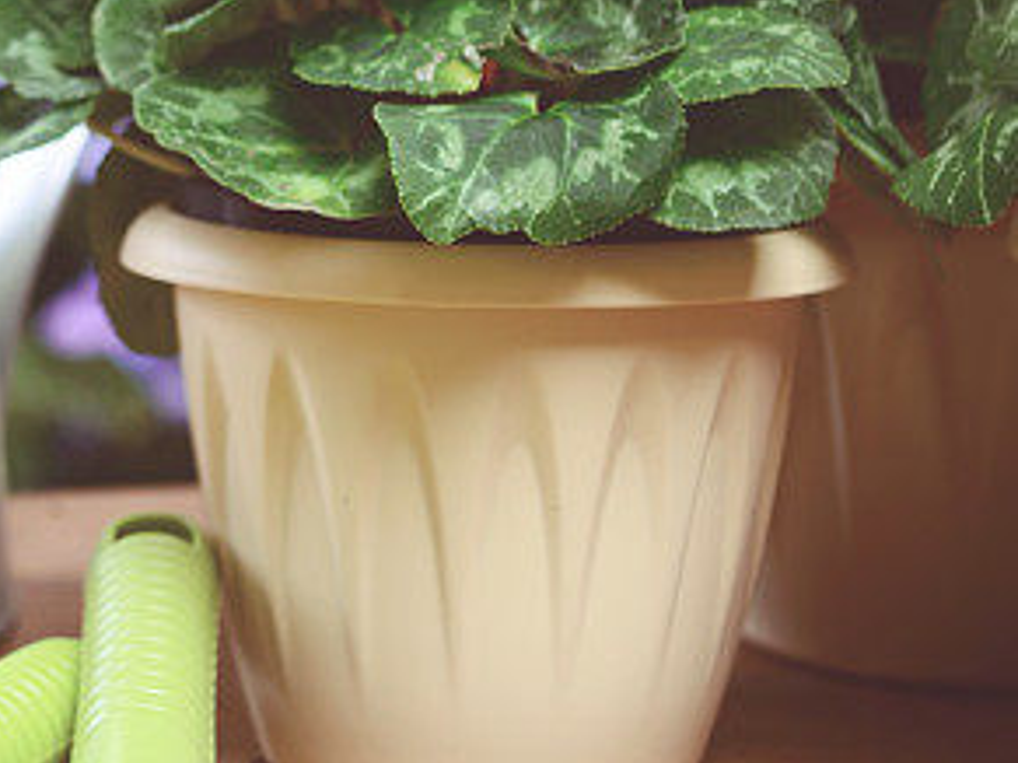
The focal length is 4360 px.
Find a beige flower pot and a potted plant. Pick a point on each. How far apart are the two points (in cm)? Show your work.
Beige flower pot: at (488, 498), depth ≈ 86.0 cm
Potted plant: at (446, 89), depth ≈ 84.0 cm
Difference across the image ≈ 8.2 cm
Depth difference = 86.0 − 84.0 = 2.0 cm
Total distance = √(difference across the image² + depth difference²) = √(8.2² + 2.0²) = 8.4 cm
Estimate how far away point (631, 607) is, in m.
0.868
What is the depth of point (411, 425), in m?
0.861
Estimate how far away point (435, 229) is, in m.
0.822
